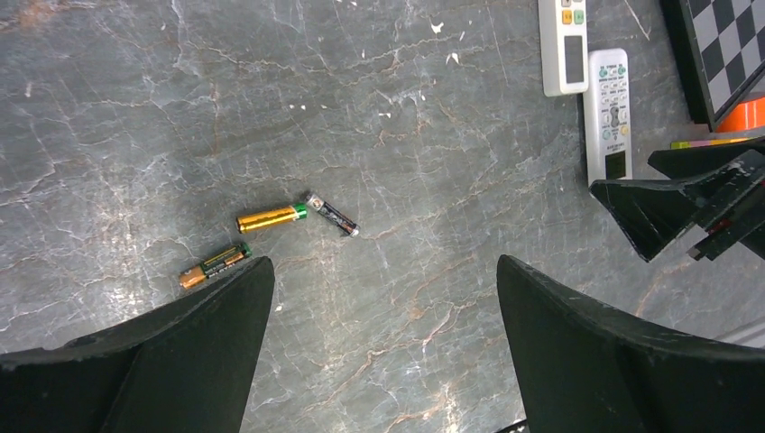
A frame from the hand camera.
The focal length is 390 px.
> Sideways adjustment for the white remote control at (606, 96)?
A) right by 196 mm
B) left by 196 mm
A
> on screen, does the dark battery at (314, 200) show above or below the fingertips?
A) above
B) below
A
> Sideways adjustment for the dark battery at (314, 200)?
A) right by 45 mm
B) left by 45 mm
B
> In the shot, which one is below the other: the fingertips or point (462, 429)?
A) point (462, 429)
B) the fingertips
A
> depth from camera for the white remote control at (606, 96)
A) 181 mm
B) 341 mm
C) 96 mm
B
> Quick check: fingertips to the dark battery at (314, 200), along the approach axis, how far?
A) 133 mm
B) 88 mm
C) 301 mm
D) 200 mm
B
